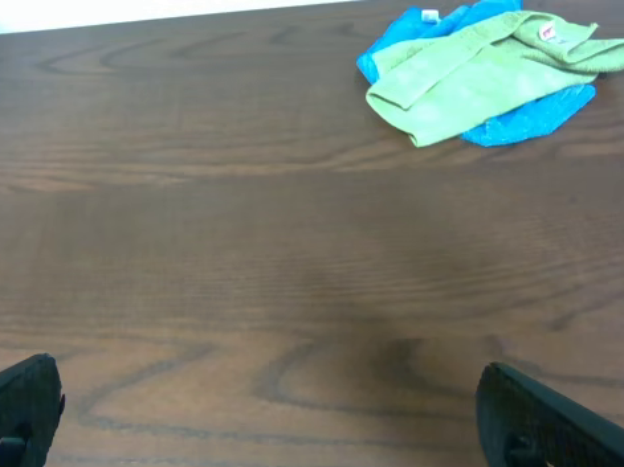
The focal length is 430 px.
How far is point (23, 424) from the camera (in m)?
0.082
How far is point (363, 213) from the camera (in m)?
0.397
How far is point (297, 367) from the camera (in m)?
0.319
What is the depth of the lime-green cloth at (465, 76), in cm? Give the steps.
Physical size ~ 25.6 cm
Edge pixels: (372, 107), (590, 35)
Size in the image = sqrt((590 - 372)**2 + (107 - 35)**2) = 230 px
Distance = focal length * physical size / size in the image = 430 * 25.6 / 230 = 47.9 cm
